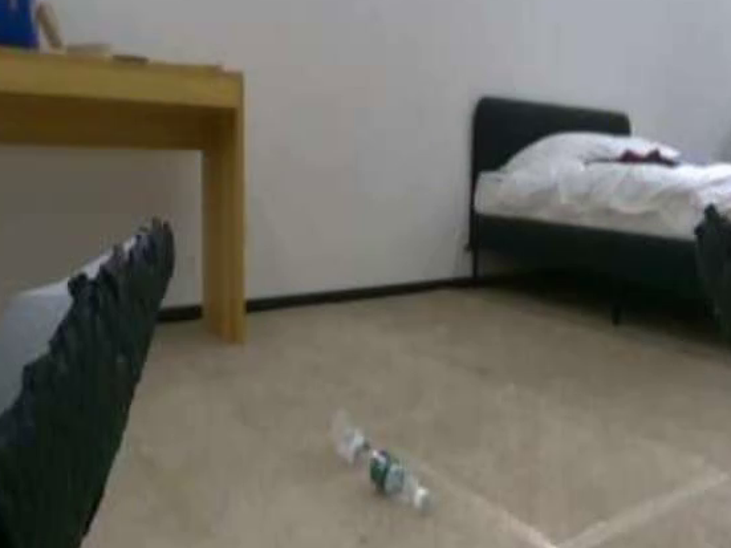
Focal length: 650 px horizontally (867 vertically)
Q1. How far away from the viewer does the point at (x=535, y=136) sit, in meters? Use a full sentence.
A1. Seen from the camera, the point at (x=535, y=136) lies at a depth of 3.84 metres.

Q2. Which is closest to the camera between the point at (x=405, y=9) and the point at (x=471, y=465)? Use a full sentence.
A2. In the comparison between the point at (x=405, y=9) and the point at (x=471, y=465), the closer to the camera is the point at (x=471, y=465).

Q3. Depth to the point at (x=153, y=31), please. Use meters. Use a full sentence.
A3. The point at (x=153, y=31) has a depth from the camera of 2.66 metres.

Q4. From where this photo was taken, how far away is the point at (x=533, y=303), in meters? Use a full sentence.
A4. In this image, the depth of the point at (x=533, y=303) is roughly 3.38 metres.

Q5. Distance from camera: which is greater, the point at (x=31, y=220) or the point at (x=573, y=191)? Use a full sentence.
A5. Between the point at (x=31, y=220) and the point at (x=573, y=191), the one lying at greater depth is the point at (x=573, y=191).

